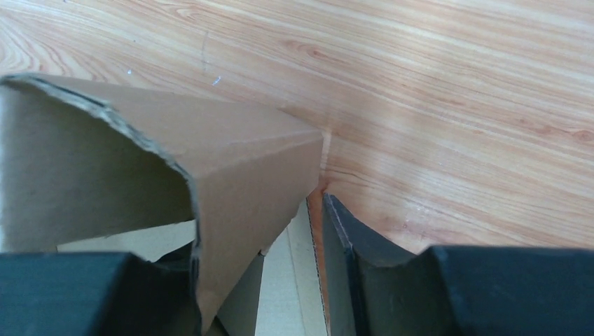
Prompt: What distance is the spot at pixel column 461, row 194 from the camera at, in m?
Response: 0.165

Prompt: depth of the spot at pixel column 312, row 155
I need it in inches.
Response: 6.0

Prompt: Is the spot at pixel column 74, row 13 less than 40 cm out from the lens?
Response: Yes

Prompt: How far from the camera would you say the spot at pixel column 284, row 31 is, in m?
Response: 0.175

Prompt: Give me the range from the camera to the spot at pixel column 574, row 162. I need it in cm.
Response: 15.2

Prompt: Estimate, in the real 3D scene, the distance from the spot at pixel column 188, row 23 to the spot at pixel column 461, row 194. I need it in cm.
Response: 19.2

